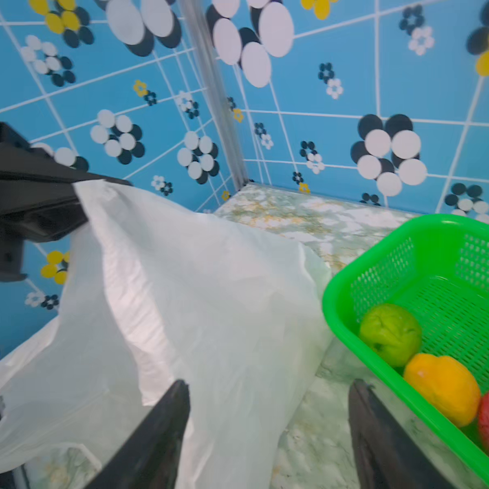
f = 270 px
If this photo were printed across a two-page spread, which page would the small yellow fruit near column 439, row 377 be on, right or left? right
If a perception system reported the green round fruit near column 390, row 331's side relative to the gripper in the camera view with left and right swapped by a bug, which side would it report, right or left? left
